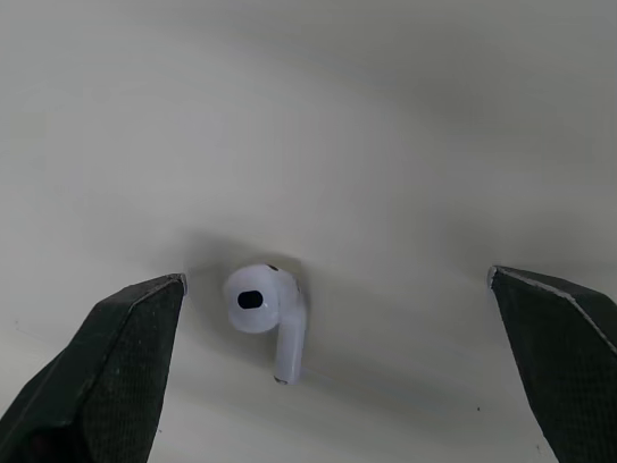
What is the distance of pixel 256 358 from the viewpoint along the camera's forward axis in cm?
11.1

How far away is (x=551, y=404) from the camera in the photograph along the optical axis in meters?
0.078

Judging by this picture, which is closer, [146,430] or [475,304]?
[146,430]

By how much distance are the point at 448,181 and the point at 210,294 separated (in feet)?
0.204

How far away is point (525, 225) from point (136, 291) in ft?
0.279

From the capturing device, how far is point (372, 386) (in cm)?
11.3

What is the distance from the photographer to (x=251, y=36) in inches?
3.67

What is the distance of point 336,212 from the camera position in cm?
10.3

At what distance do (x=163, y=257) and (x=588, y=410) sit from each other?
9.1 centimetres

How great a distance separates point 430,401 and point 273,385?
0.132 feet

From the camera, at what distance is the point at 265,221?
10.4 cm

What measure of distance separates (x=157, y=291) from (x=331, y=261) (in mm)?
41

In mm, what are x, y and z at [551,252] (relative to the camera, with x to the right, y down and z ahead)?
(56, 5, 102)

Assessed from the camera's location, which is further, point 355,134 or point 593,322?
point 355,134

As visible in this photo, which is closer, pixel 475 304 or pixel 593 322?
pixel 593 322

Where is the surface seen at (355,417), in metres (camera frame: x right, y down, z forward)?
(0.012, 0.049, 0.114)

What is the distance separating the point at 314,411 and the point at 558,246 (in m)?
0.072

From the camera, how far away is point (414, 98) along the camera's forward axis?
0.095m

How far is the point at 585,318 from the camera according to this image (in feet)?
0.228

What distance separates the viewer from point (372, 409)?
4.48 inches

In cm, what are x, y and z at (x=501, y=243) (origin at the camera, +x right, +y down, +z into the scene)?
(4.4, 0.3, 10.2)
